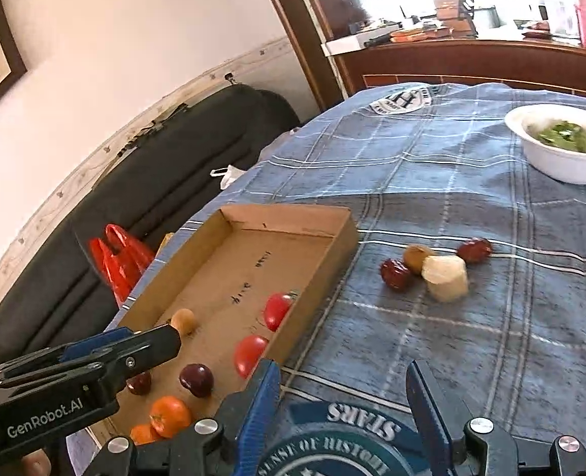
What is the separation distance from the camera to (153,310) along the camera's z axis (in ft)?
1.124

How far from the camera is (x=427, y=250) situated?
0.227m

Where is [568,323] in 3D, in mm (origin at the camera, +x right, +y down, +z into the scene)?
(184, 51, 143)

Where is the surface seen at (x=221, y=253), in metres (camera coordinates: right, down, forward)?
(-0.090, 0.017, 0.388)

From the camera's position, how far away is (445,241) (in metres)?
0.253

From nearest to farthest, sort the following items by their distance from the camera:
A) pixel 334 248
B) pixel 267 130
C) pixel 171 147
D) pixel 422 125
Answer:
pixel 334 248 → pixel 422 125 → pixel 171 147 → pixel 267 130

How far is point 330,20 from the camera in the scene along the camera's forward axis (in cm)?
105.2

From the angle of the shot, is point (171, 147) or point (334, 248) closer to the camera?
point (334, 248)

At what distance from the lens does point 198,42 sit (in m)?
1.275

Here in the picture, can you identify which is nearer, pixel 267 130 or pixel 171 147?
pixel 171 147

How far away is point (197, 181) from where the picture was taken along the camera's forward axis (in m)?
1.192

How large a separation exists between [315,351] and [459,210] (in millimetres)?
187

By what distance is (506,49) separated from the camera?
54.2cm

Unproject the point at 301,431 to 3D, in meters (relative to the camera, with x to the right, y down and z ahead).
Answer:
(0.002, 0.127, 0.179)

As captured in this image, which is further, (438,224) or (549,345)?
(438,224)

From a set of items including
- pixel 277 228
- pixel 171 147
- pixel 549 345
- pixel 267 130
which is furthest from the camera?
pixel 267 130

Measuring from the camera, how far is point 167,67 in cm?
124.8

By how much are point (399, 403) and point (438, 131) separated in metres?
0.392

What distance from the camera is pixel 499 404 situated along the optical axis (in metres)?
0.135

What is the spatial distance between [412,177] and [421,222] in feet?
0.257

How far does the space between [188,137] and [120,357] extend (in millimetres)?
1223

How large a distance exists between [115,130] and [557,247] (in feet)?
5.040

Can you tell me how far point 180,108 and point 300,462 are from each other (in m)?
1.420
